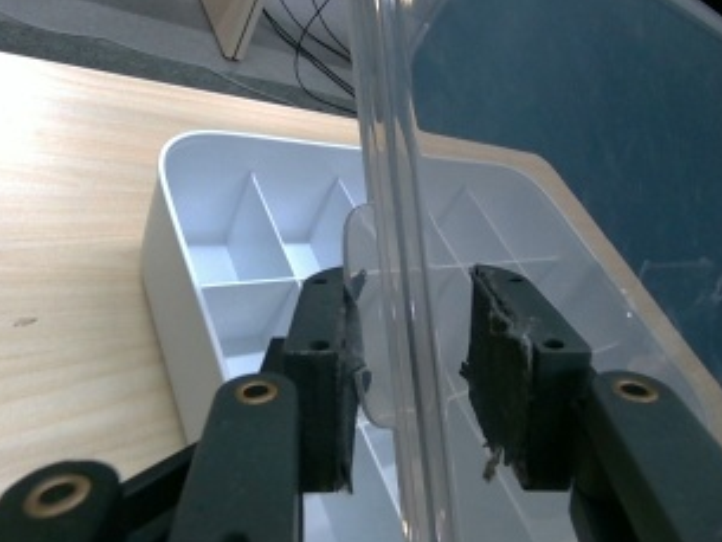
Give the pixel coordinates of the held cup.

The camera can't see the held cup from here.

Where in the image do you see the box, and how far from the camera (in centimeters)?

(x=171, y=249), 22 centimetres

